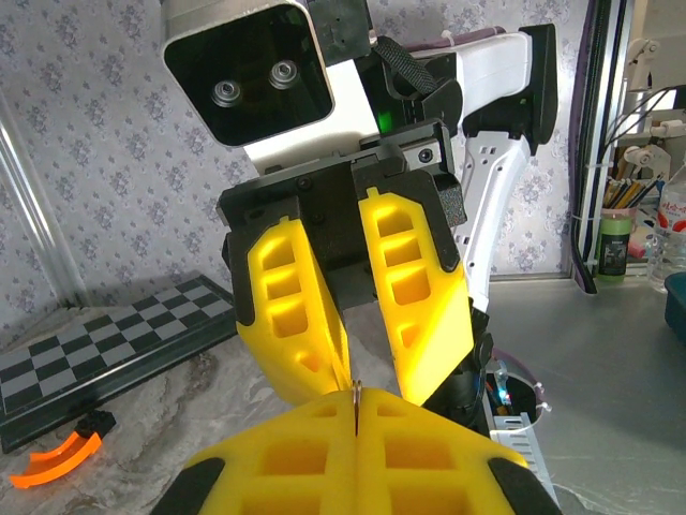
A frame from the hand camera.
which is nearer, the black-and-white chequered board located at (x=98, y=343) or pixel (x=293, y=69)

It looks like pixel (x=293, y=69) is nearer.

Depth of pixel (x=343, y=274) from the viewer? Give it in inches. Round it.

Roughly 7 in from the viewpoint.

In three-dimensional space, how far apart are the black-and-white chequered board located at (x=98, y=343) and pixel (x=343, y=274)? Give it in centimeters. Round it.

Roughly 61 cm in a straight line.

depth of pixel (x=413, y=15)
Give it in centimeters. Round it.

It's 62 cm away.

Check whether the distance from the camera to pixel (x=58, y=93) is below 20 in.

No.

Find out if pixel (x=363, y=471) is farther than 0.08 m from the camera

No.

